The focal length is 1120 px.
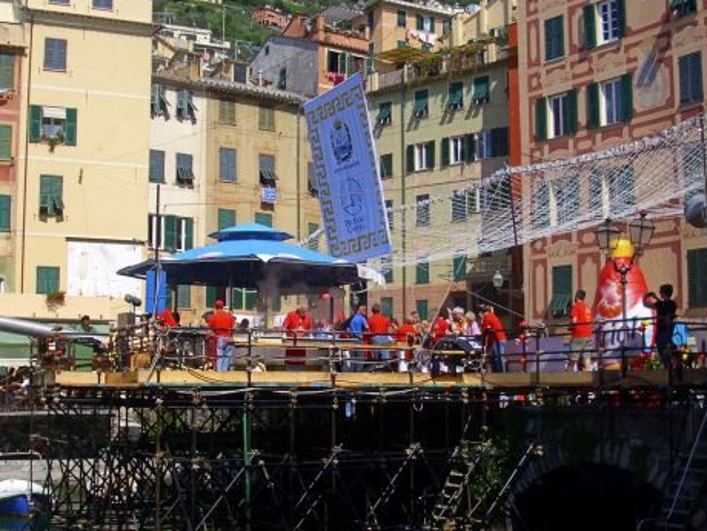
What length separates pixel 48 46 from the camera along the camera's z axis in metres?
49.9

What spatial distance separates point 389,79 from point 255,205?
360 inches

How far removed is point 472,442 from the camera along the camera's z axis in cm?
2661

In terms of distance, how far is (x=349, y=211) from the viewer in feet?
75.2

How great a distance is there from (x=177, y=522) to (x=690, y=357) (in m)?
12.8

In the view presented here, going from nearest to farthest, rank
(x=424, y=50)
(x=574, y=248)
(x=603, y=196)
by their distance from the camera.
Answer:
1. (x=603, y=196)
2. (x=574, y=248)
3. (x=424, y=50)

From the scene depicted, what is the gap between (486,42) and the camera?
52.1 meters

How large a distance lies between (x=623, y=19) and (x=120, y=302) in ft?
77.3

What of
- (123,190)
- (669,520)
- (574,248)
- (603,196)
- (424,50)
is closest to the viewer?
(669,520)

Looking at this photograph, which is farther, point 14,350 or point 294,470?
point 14,350

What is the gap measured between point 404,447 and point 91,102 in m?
28.9

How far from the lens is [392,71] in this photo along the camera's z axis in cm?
5885

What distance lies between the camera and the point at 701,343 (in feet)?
77.4

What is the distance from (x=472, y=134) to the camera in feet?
168

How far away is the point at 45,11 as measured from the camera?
49.9 m

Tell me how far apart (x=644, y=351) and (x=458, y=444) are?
17.2 ft

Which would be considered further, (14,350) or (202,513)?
(14,350)

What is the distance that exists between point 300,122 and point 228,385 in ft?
127

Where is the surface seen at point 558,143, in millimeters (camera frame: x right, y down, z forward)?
(7885, -4670, 43652)

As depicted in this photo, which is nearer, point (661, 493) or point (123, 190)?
point (661, 493)

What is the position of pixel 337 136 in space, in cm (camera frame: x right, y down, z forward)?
(-33, -265, 2311)

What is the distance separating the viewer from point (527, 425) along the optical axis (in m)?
26.2

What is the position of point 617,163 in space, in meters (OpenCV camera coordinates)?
(8.51, -3.28, 36.75)
